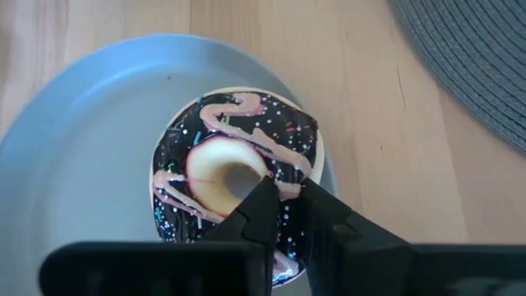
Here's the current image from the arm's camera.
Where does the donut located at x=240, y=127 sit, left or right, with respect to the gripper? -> Left
